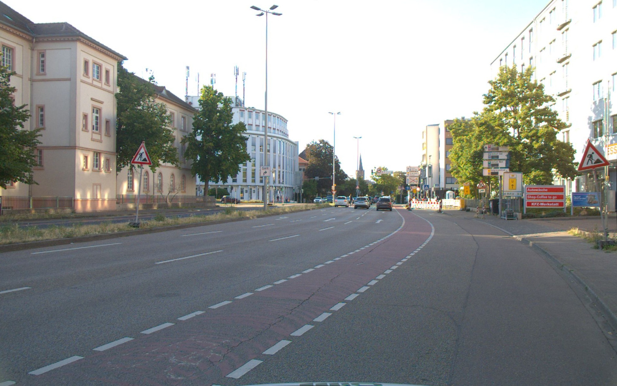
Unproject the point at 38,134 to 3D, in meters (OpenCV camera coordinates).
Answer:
(-18.66, -3.58, 35.15)

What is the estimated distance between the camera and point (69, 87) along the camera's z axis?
130 feet

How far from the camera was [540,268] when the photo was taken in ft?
37.9

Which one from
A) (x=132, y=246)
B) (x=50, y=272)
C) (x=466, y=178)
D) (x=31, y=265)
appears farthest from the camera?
(x=466, y=178)

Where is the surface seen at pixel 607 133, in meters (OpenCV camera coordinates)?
(9.27, -1.67, 16.33)

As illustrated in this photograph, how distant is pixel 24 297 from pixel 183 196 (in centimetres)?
6371

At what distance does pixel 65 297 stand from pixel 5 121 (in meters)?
27.7

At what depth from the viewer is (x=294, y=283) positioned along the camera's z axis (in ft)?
28.9

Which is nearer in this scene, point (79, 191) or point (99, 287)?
point (99, 287)

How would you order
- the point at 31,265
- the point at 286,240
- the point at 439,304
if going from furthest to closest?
the point at 286,240
the point at 31,265
the point at 439,304

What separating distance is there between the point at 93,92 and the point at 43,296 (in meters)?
37.9

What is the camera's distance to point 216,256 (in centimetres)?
1240

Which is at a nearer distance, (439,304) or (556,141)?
(439,304)

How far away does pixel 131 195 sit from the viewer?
5593 cm

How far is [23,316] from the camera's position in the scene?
619 cm

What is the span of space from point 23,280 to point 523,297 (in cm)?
818

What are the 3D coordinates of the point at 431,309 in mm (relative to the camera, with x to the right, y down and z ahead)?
(1656, 1606, 7294)

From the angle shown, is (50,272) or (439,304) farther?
(50,272)

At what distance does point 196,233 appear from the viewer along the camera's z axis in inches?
749

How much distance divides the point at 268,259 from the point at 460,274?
14.1ft

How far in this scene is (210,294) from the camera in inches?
309

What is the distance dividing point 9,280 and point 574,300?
905 centimetres

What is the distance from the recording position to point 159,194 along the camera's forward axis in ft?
205
